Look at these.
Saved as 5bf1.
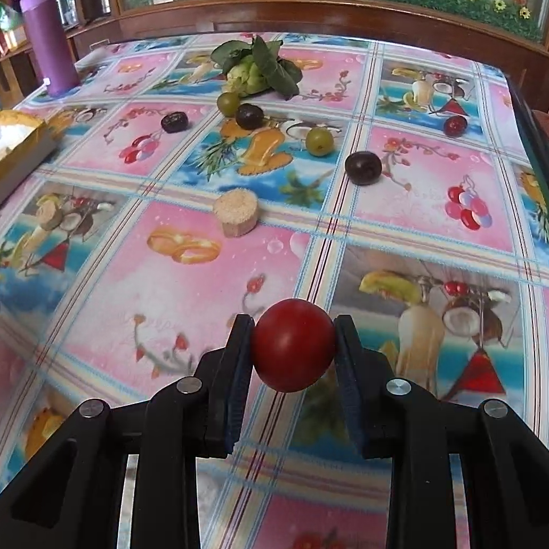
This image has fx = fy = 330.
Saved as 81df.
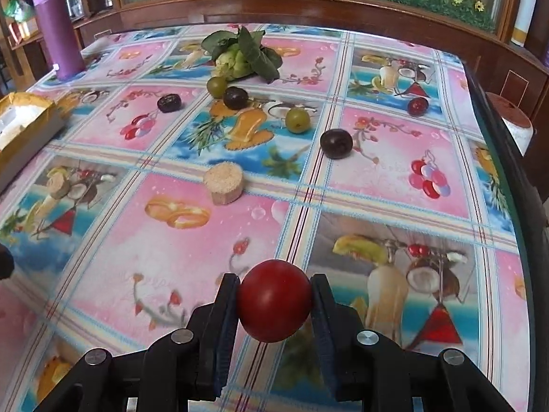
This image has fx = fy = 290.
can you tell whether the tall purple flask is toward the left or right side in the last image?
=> left
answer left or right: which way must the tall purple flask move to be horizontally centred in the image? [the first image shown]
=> right
